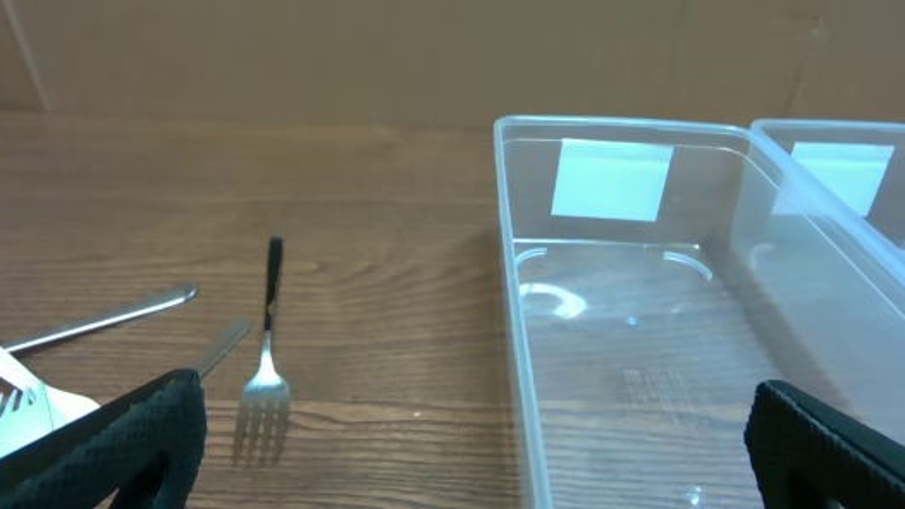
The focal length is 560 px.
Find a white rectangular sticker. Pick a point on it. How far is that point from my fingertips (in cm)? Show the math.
Where the fingertips would meet: pixel (475, 399), depth ≈ 9.5 cm
White rectangular sticker: pixel (613, 177), depth ≈ 40.9 cm
Forward = object depth − fingertip depth = 40.9 − 9.5 = 31.4 cm
Right of the fingertips ≈ 9.7 cm
Down from the fingertips ≈ -5.1 cm
Total distance = √(forward² + right² + down²) = √(31.4² + 9.7² + (-5.1)²) = 33.3 cm
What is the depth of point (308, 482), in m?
0.26
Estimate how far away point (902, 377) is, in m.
0.26
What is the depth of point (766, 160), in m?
0.37
